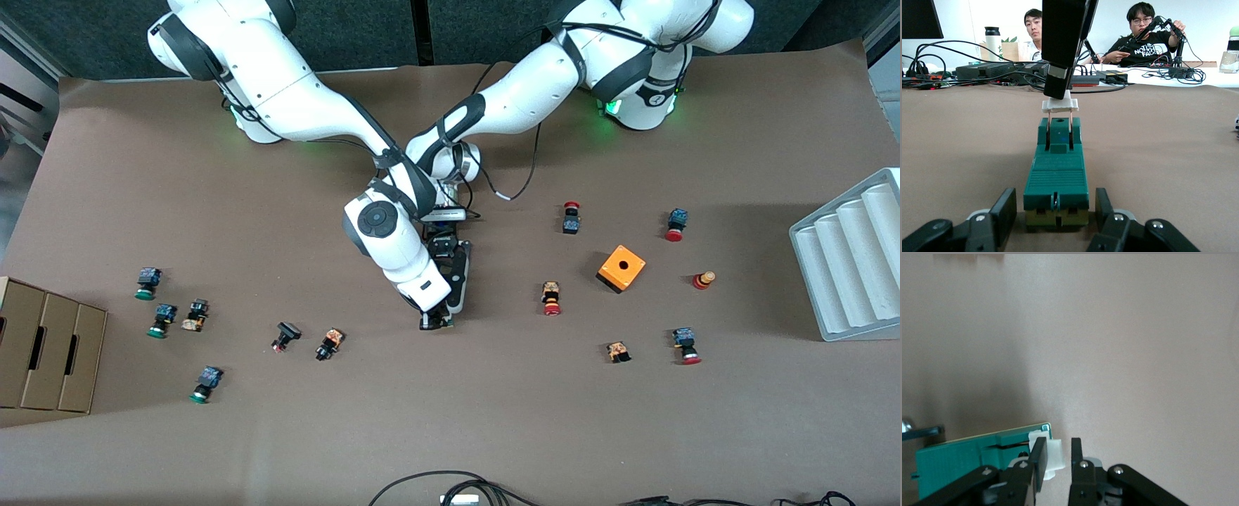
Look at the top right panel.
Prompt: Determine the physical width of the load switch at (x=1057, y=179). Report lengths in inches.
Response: 1.6

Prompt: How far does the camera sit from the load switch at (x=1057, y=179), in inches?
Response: 5.7

